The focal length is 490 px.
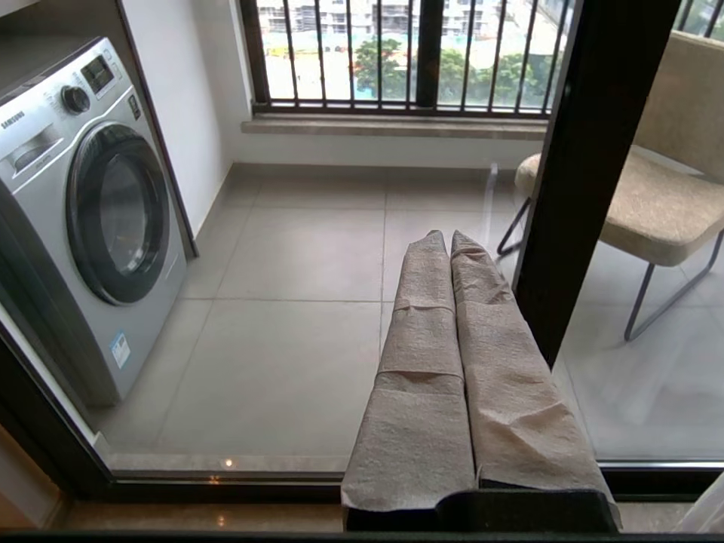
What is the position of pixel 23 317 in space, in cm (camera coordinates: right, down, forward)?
(-71.5, 10.0, 109.9)

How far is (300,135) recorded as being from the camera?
2.074 meters

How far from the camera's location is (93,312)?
120.3 centimetres

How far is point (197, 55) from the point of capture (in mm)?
1831

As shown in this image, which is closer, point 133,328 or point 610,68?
point 610,68

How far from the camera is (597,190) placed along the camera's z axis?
1.954ft

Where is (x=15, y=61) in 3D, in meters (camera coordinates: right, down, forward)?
(-0.732, -0.447, 1.111)

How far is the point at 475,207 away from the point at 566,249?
1.352 m

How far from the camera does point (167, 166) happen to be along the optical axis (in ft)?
5.123

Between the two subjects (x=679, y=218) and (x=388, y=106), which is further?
(x=388, y=106)

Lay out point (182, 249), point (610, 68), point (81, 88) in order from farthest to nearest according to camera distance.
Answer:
point (182, 249)
point (81, 88)
point (610, 68)

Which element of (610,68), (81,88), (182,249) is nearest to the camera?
(610,68)

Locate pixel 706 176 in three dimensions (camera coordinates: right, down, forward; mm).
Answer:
(1118, -311, 1491)

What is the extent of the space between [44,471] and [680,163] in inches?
77.76

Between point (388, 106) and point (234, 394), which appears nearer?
point (234, 394)

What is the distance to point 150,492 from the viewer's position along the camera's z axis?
1177mm

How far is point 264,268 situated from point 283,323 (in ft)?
0.886

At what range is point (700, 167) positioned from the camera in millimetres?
1497

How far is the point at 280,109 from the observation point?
82.91 inches

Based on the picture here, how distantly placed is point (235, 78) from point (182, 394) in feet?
4.030

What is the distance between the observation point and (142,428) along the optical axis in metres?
1.347

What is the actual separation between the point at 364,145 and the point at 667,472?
158.3 cm

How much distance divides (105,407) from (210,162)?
3.171ft
